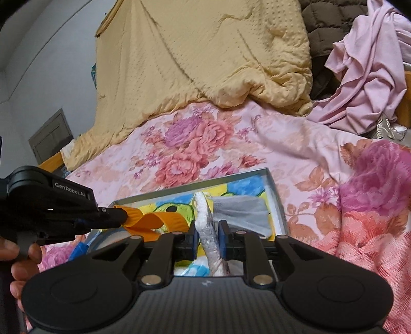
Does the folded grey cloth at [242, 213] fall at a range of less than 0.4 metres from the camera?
Yes.
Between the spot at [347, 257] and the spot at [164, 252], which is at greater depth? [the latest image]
The spot at [347, 257] is deeper.
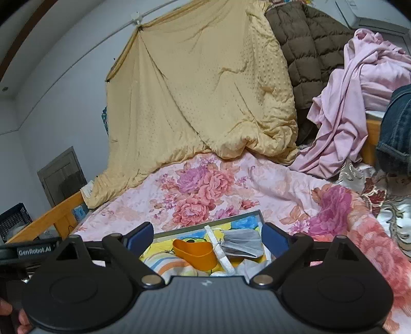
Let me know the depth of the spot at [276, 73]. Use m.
0.597 metres, roughly.
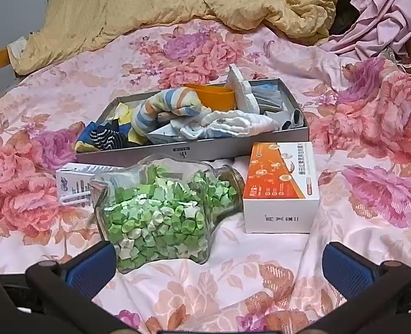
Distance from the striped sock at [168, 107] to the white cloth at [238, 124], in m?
It comes to 0.106 metres.
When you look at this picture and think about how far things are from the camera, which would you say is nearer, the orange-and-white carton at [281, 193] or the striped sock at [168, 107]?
The orange-and-white carton.
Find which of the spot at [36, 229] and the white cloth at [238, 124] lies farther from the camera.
That would be the white cloth at [238, 124].
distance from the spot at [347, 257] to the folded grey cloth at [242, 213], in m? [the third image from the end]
Looks like 0.144 metres.
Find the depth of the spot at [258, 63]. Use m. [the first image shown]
About 0.562 metres from the camera.
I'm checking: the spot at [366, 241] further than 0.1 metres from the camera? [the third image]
Yes.
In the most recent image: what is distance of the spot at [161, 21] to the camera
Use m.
Looks like 0.924 metres.
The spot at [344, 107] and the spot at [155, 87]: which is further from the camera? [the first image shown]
The spot at [155, 87] is the more distant one.
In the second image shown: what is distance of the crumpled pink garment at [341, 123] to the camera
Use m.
Roughly 0.370 metres.
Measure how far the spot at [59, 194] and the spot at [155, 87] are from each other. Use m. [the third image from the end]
Straight line: 0.713 metres.
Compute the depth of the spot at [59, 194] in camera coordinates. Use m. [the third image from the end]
The camera is 0.118 metres from the spot at [59, 194].
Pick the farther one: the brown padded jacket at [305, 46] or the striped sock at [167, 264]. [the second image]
The brown padded jacket is further.
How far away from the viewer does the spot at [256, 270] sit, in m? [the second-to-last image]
That's 0.277 metres.
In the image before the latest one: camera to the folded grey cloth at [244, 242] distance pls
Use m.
It's roughly 0.355 metres from the lens.
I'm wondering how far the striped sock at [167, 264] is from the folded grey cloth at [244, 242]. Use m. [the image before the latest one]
~0.157 metres
